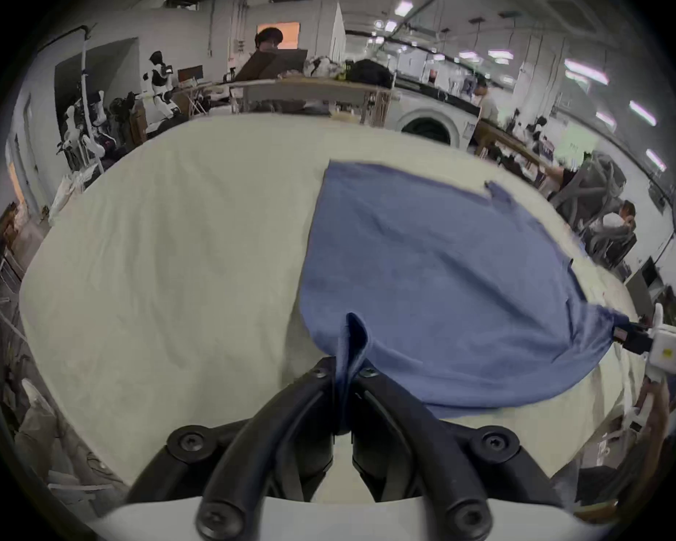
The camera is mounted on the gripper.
[request] how far between pixel x=166, y=347 and pixel x=395, y=337
(Unit: mm) Leave out the unit.
[reply] 222
[request] how far between pixel x=246, y=252 and pixel x=418, y=350
(Unit: mm) Leave out the unit.
[reply] 209
[request] how far between pixel x=333, y=318 and pixel x=498, y=325
(Unit: mm) Leave out the unit.
[reply] 189
[request] Need the closer of pixel x=246, y=252 and pixel x=418, y=350 to the camera.
[reply] pixel x=418, y=350
[request] Find the depth of pixel x=166, y=347. (Unit: mm) Leave out the unit.
[reply] 147
